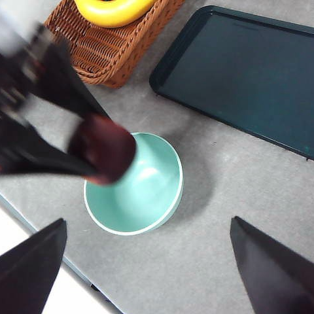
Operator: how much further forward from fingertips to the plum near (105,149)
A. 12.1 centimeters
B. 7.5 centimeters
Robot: A
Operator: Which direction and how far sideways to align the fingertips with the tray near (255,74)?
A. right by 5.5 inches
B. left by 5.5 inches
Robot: A
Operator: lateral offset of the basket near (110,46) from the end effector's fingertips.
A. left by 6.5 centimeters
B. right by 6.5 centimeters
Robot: A
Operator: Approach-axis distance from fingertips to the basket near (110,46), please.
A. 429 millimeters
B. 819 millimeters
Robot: A
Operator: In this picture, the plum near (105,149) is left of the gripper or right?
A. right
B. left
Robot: B
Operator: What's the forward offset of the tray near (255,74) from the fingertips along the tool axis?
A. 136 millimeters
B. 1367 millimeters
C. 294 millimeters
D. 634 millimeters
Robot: C
